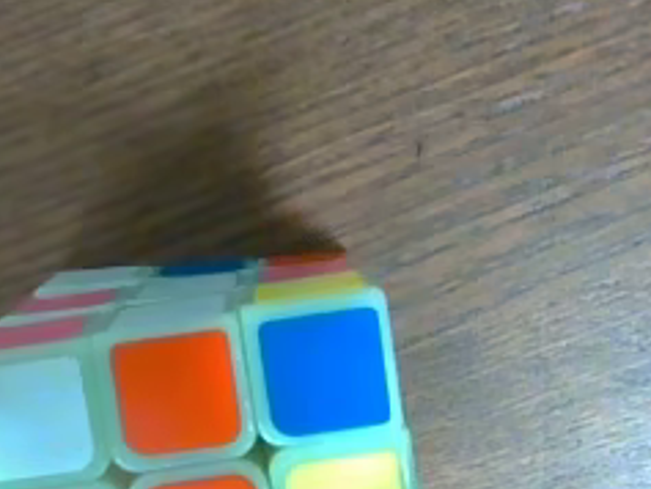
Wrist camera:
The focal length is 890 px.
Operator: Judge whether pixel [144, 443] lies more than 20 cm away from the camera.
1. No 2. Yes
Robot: 1.
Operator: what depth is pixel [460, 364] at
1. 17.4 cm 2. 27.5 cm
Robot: 1.
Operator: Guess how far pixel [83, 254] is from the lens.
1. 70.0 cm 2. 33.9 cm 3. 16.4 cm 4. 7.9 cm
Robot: 3.
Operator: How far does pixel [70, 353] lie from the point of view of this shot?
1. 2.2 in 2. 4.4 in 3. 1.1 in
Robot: 2.
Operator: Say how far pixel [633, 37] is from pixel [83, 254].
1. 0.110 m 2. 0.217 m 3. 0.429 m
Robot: 1.
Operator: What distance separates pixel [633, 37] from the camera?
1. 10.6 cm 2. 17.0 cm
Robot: 2.
